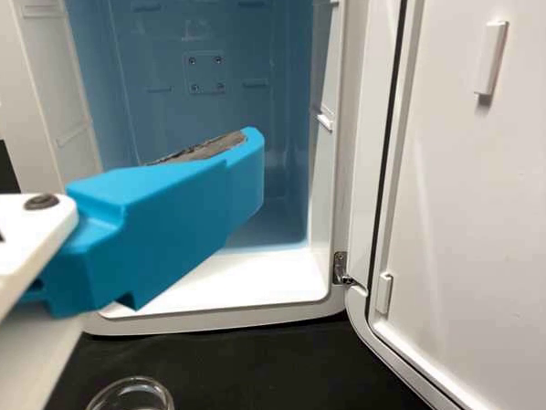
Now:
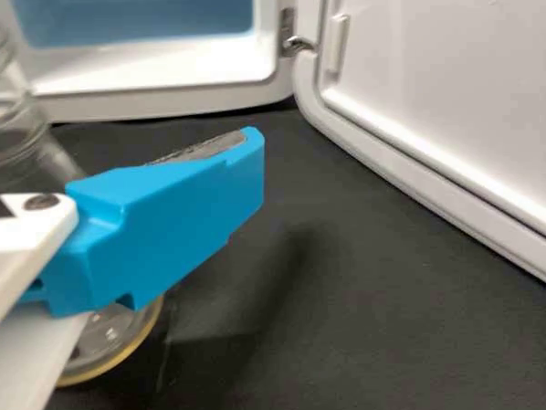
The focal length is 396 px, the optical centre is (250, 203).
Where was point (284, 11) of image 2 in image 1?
[336, 253]
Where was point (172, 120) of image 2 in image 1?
[239, 331]
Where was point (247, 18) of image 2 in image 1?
[300, 229]
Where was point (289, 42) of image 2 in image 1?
[342, 279]
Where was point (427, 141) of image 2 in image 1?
[474, 398]
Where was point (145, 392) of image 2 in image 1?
out of view
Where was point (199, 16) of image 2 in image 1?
[258, 224]
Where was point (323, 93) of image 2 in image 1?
[373, 325]
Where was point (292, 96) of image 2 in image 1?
[345, 311]
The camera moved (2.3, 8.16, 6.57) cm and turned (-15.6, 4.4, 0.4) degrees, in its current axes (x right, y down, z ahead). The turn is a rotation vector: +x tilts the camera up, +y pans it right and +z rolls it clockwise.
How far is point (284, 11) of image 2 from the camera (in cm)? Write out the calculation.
Same point in image 1: (336, 253)
Lens distortion: small
Corrected for the turn = (336, 253) rotated by (15.6, -4.4, -0.4) degrees = (305, 144)
Parallax in y = 144 − 11 = 133 px
Pixels from centre = 144 − 203 = -59 px
Depth = (focal length × move down − pixels from centre × move ahead) / parallax = (396 × 8.16 − (-59) × 6.57) / 133 = (3231.36 − (-387.63)) / 133 = 3618.99 / 133 = 27.2 cm
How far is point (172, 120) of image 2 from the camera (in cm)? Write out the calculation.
Same point in image 1: (239, 331)
Lens distortion: small
Corrected for the turn = (239, 331) rotated by (15.6, -4.4, -0.4) degrees = (210, 219)
Parallax in y = 219 − 120 = 99 px
Pixels from centre = 219 − 203 = 16 px
Depth = (focal length × move down − pixels from centre × move ahead) / parallax = (396 × 8.16 − 16 × 6.57) / 99 = (3231.36 − 105.12) / 99 = 3126.24 / 99 = 31.6 cm
